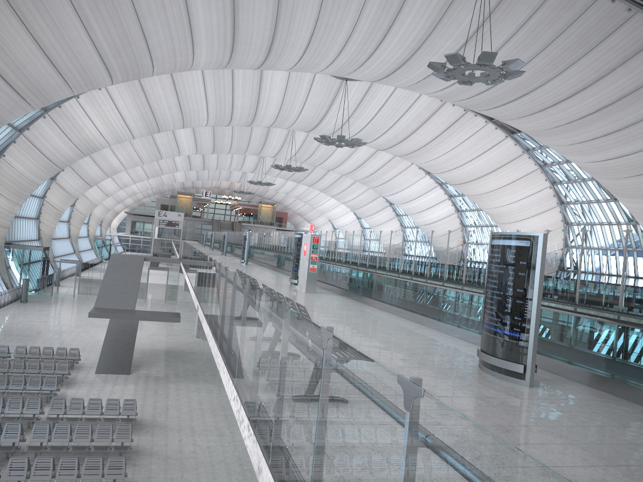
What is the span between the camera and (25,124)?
38.2m

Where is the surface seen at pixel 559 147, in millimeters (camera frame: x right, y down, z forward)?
(16368, -6405, 38249)

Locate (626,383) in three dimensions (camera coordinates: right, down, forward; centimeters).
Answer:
(362, 169, 662)

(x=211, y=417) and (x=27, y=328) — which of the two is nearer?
(x=211, y=417)

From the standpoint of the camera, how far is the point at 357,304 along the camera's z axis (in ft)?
49.0

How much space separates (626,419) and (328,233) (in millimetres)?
20003

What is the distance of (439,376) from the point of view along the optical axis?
6.89 metres

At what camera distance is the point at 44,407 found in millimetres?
18008

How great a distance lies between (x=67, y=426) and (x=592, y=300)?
13.7 m

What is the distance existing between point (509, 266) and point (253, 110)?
40.6 metres

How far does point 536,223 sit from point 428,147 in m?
13.1

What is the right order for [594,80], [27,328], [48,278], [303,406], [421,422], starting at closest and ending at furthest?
[421,422] → [303,406] → [594,80] → [27,328] → [48,278]

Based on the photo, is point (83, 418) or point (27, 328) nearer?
point (83, 418)

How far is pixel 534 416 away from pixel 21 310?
4022 cm

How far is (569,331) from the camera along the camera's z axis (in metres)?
7.75

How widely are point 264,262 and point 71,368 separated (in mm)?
11789

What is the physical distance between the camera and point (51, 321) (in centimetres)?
3576

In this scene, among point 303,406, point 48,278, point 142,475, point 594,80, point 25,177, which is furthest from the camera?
point 48,278

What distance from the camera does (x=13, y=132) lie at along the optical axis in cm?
3798

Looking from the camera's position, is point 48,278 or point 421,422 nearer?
point 421,422

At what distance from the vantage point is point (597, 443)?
480 cm

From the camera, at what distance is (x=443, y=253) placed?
14.7 m

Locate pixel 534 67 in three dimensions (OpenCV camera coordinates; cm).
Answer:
(1141, -932, 2988)
